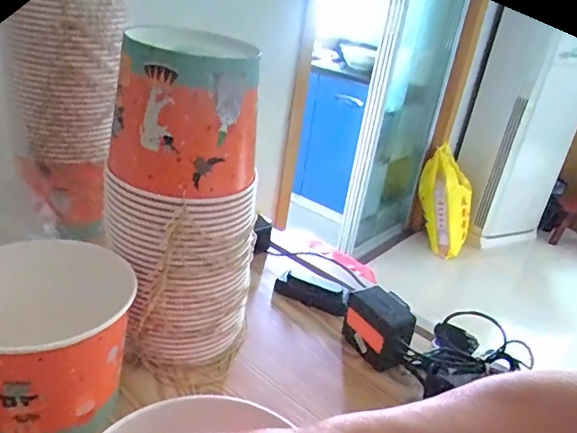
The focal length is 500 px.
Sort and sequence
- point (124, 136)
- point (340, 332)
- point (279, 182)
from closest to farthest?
point (124, 136) → point (340, 332) → point (279, 182)

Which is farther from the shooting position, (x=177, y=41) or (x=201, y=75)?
(x=177, y=41)

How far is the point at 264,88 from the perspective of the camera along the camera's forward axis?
1.51 metres

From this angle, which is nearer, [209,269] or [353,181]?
[209,269]

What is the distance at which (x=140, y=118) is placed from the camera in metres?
0.46

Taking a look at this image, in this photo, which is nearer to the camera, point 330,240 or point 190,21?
point 190,21

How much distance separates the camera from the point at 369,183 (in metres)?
2.49

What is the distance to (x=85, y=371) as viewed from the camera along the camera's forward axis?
423 millimetres

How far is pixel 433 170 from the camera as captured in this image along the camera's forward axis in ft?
8.39

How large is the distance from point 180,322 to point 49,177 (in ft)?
1.06

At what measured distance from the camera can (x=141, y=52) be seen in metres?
0.44

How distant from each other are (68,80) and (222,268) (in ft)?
1.14

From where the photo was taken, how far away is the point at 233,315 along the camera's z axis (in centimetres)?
59.1

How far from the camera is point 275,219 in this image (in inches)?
69.33

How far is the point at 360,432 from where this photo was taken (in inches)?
10.79

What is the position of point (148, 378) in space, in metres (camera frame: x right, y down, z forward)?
(-0.152, 0.176, 0.547)

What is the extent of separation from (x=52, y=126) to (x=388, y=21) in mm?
1847

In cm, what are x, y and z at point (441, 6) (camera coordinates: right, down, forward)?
(74.4, -102.3, 244.6)

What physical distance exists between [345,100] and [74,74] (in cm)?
187.7

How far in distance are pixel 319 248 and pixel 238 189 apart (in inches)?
28.20

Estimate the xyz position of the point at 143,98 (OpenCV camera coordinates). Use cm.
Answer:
(-13.1, -10.7, 45.5)

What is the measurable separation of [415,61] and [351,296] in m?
2.15

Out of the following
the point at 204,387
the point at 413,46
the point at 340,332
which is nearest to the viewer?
the point at 204,387
